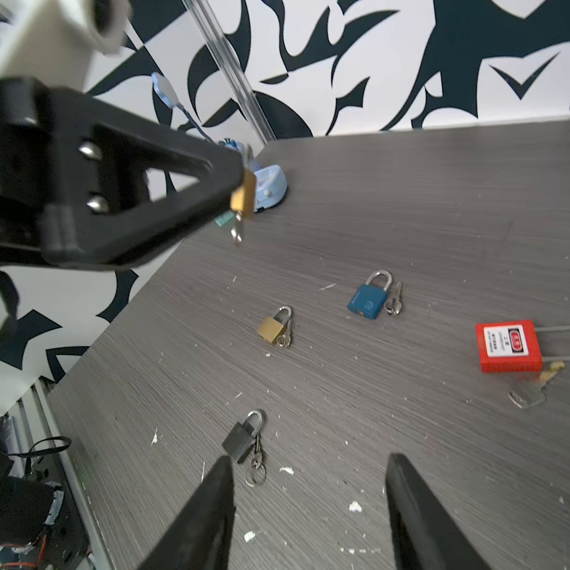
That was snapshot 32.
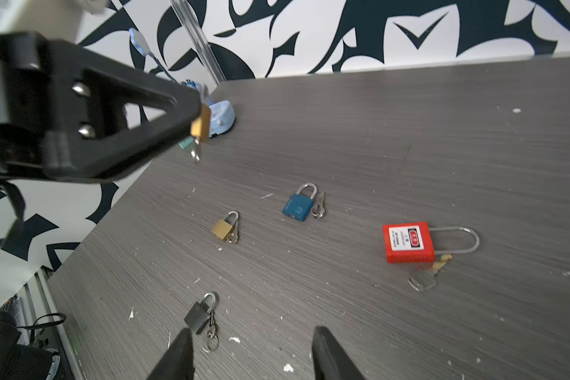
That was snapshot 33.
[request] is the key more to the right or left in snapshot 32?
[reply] right
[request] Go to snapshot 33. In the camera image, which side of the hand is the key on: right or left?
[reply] right
